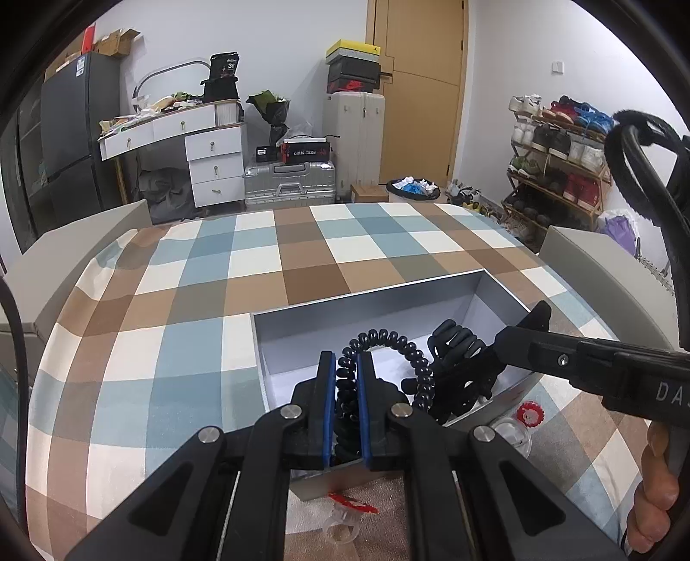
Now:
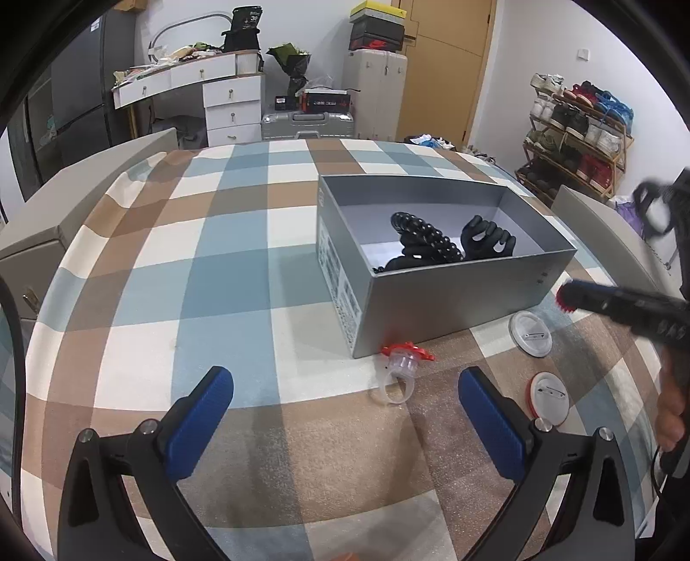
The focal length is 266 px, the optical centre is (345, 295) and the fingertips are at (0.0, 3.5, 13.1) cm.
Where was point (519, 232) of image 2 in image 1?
[495, 321]
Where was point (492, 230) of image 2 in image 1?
[463, 337]
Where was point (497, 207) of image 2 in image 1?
[474, 294]
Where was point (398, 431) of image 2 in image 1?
out of view
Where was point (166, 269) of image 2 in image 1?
[130, 388]
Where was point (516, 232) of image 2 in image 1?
[490, 326]
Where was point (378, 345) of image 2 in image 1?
[324, 492]
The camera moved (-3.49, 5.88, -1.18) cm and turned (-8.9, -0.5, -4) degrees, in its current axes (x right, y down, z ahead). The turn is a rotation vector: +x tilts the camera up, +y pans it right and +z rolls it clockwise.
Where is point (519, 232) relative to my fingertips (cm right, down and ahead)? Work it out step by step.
In image 1: (495, 321)
Lens distortion: too large to triangulate
Depth by eye ≈ 19.8 cm
Right of the camera ≈ 15.7 cm
Down from the camera ≈ -5.7 cm
From the fingertips = (right, down, depth) − fingertips = (15.7, -5.7, 19.8) − (0.0, 3.5, 13.1) = (15.7, -9.2, 6.7) cm
Between the fingers? no
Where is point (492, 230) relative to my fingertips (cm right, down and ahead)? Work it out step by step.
In image 1: (463, 337)
Lens distortion: too large to triangulate
Depth by eye ≈ 17.4 cm
Right of the camera ≈ 11.1 cm
Down from the camera ≈ -4.9 cm
From the fingertips = (right, down, depth) − fingertips = (11.1, -4.9, 17.4) − (0.0, 3.5, 13.1) = (11.1, -8.4, 4.3) cm
Between the fingers? no
